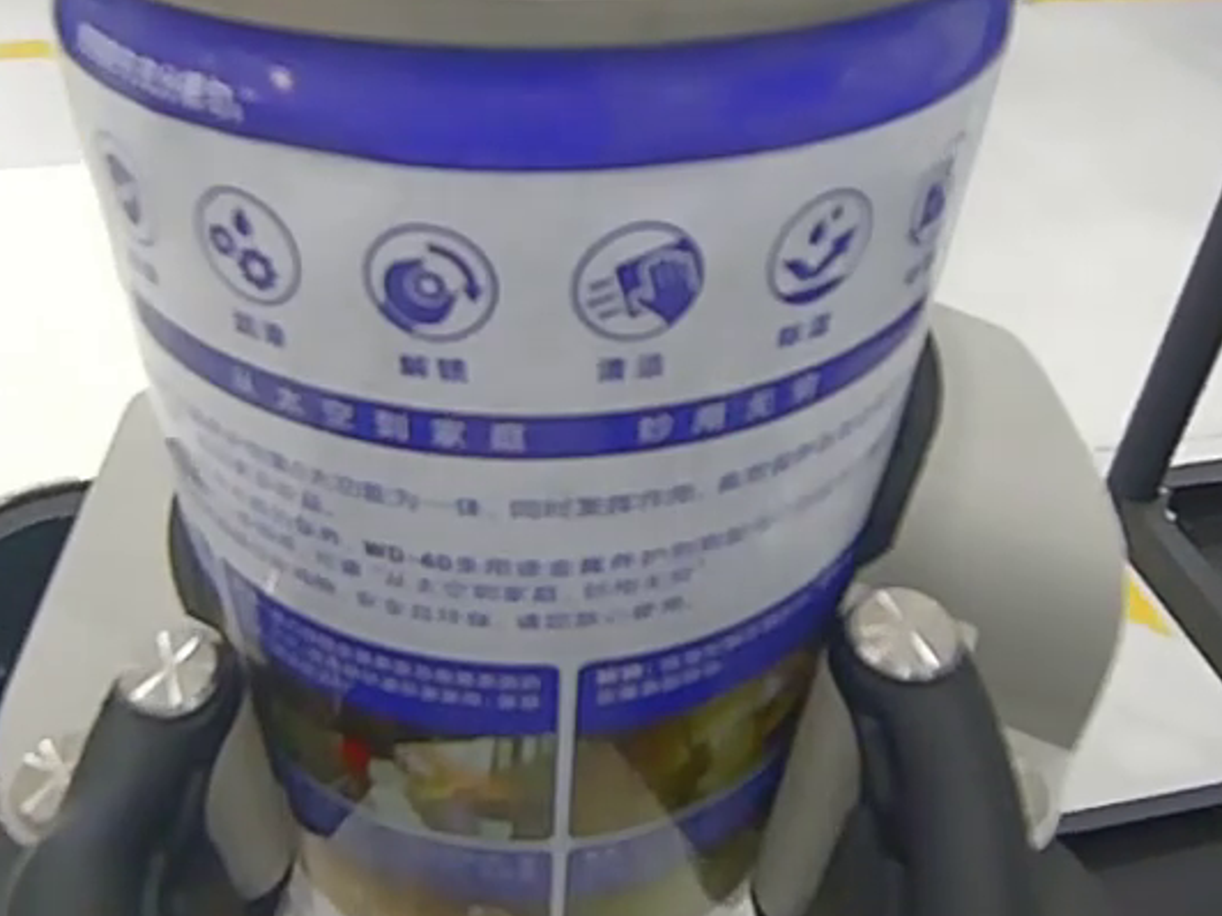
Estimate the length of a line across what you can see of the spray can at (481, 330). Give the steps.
Real size ≈ 5.1 cm
Opposite edges: (132, 302), (912, 366)
Size in pixels = √((912 - 132)² + (366 - 302)²) = 783 px
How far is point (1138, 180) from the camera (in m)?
1.658
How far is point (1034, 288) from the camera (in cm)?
143.1
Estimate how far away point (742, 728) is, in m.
0.085
